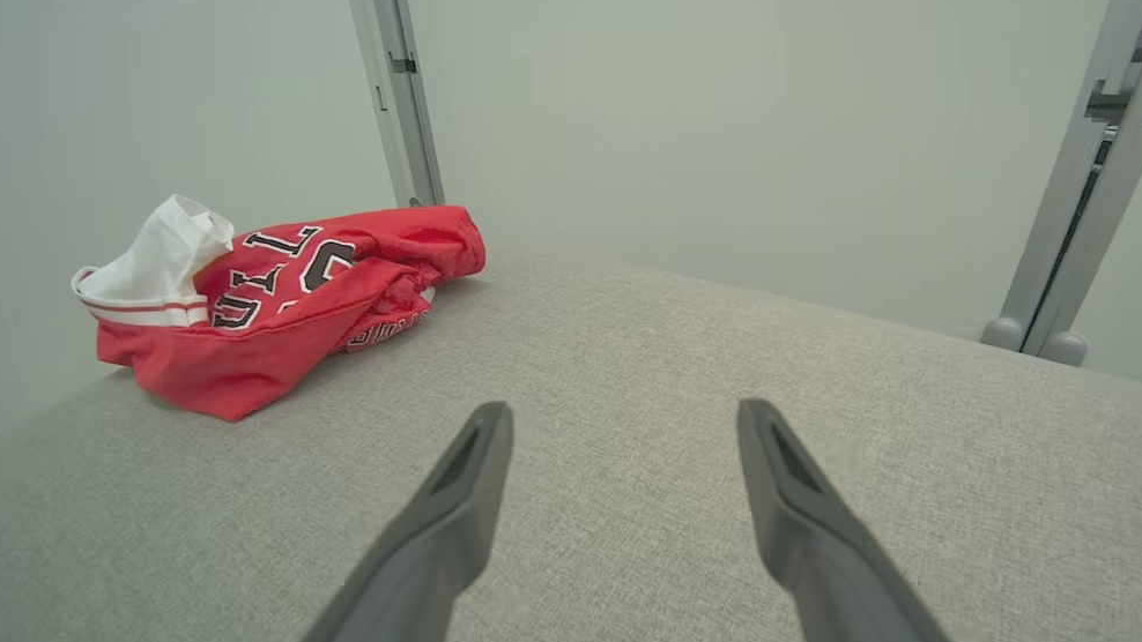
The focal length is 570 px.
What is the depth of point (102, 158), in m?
0.639
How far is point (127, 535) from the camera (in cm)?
28.3
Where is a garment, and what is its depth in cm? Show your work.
Pixel: (220, 307)
Edges: (107, 361), (385, 210)
Size in the image = sqrt((385 - 107)^2 + (361 - 210)^2) = 316 px
True size ≈ 22.5 cm
Distance from the camera = focal length * true size / size in the image = 570 * 22.5 / 316 = 40.6 cm
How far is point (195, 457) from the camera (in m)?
0.324
